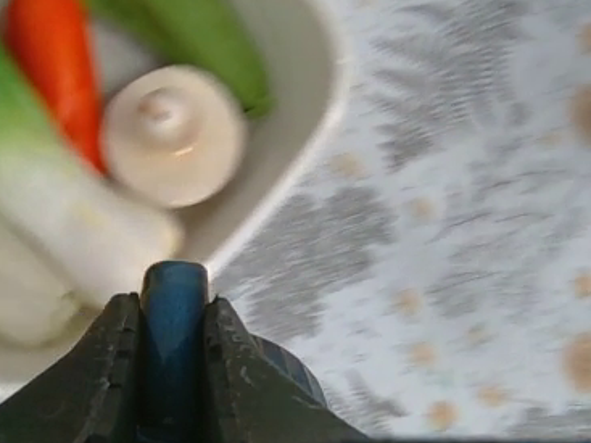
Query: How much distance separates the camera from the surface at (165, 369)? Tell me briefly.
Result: Estimated at 4.8 inches.
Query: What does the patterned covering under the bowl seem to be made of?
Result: It looks like printed fabric or a plastic-coated cloth.
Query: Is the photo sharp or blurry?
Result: Rather blurry and soft
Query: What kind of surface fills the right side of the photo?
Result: It is a pale surface with a grey leafy print and small orange-tan spots.
